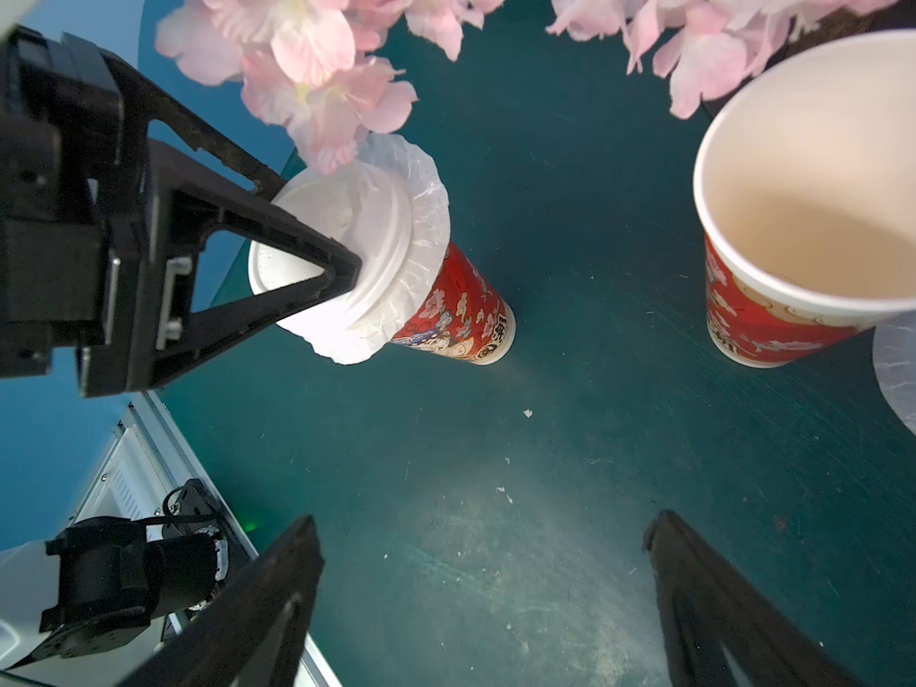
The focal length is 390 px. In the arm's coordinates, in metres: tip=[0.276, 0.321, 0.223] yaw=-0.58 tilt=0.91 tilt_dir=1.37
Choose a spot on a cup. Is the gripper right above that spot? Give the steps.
Cup: pixel (859, 170)
Going straight down, the gripper lands at: (604, 510)
Gap right in the image: about 0.123 m
Gap up in the image: about 0.115 m
Image right, in the arm's axes = (cos(yaw), sin(yaw)) = (cos(-0.58), sin(-0.58)) = (0.836, -0.548)
Image up, in the arm's axes = (-sin(yaw), cos(yaw)) = (0.548, 0.836)
Move = gap right * image right + gap up * image up = 0.123 * (0.836, -0.548) + 0.115 * (0.548, 0.836) = (0.166, 0.029) m
Goal = tip + move = (0.276, 0.321) + (0.166, 0.029) = (0.442, 0.350) m
Distance to move = sqrt(0.166^2 + 0.029^2) = 0.169 m
Lined up (within 0.02 m)? 0.169 >= 0.02, so no
